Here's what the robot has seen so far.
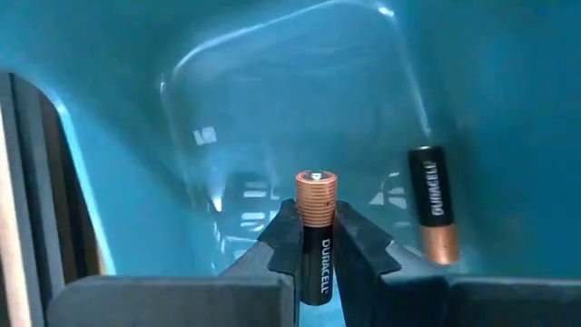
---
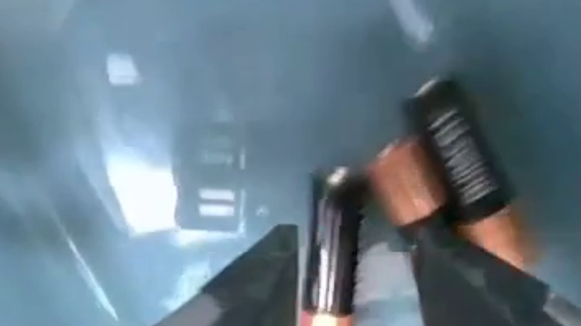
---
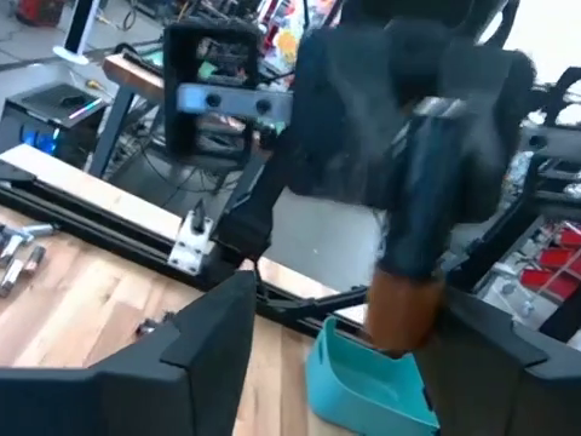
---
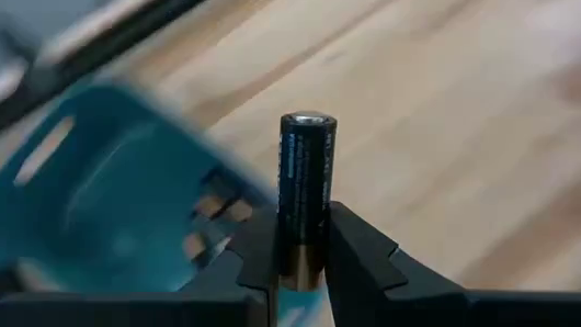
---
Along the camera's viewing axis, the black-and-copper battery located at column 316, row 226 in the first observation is 9.4 cm out.
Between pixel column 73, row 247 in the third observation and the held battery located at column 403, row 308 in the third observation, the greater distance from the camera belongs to pixel column 73, row 247 in the third observation.
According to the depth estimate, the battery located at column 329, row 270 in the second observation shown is 12.9 cm from the camera.
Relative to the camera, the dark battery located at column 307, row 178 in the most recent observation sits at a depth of 8.6 cm.
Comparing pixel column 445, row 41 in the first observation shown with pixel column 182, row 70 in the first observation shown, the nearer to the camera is pixel column 445, row 41 in the first observation shown.
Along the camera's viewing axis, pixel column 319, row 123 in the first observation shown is 13.2 cm out.
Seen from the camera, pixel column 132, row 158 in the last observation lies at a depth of 28.4 cm.
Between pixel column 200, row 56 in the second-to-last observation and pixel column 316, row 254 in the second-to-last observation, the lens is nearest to pixel column 200, row 56 in the second-to-last observation.
